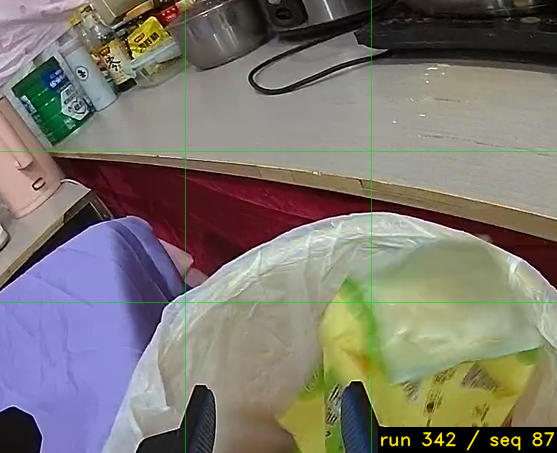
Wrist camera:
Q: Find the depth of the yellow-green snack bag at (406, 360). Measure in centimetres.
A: 17.8 centimetres
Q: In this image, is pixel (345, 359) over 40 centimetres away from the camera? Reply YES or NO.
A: NO
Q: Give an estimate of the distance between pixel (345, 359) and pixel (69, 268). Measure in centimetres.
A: 41.5 centimetres
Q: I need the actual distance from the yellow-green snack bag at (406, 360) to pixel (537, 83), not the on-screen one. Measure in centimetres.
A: 30.3 centimetres
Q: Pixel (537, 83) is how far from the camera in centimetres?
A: 33.7 centimetres
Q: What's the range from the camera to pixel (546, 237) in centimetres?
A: 22.5 centimetres
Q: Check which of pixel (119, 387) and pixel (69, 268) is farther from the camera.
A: Pixel (69, 268)
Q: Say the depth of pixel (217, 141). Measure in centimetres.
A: 48.5 centimetres
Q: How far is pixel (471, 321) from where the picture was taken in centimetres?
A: 18.5 centimetres
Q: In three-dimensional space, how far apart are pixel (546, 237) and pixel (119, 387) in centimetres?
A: 31.1 centimetres
